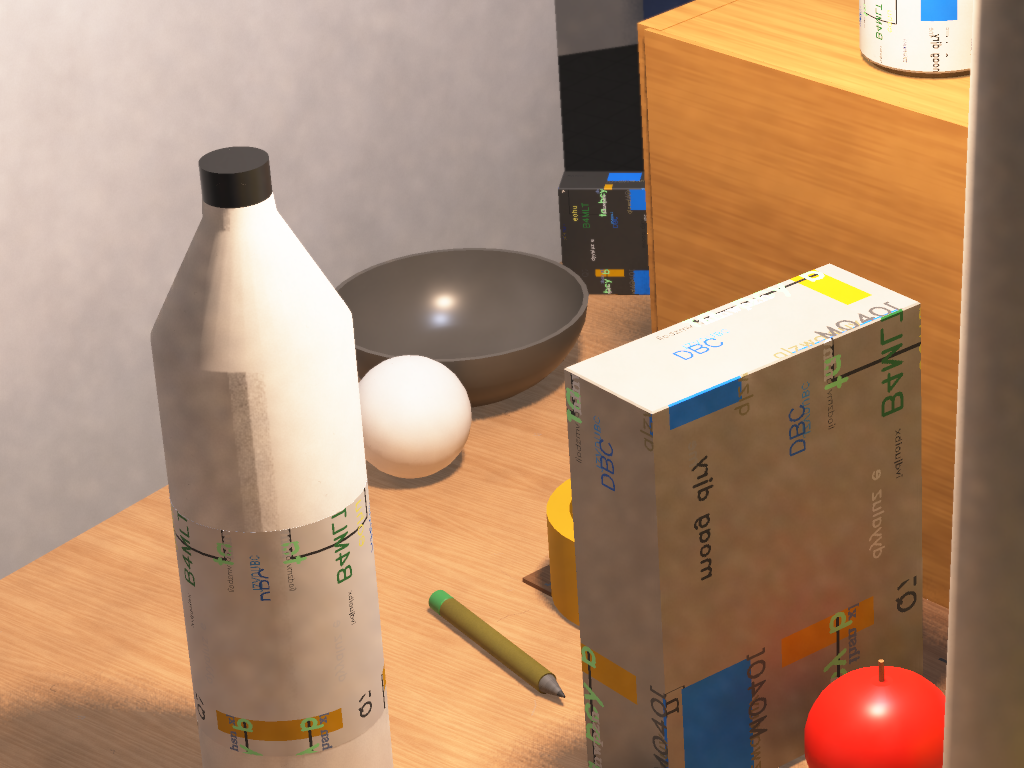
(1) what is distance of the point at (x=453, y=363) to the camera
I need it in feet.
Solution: 5.9 ft.
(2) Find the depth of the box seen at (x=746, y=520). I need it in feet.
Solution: 4.7 ft.
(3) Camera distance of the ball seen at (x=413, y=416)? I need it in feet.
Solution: 5.7 ft.
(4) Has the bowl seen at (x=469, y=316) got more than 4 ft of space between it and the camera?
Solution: Yes.
